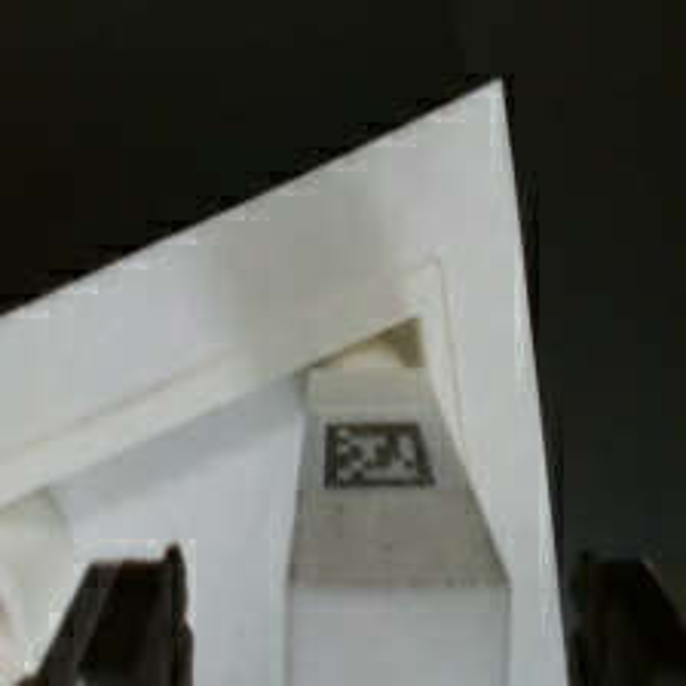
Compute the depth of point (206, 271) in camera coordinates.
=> around 0.124 m
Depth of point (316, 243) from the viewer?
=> around 0.123 m
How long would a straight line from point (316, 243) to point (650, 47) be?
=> around 0.107 m
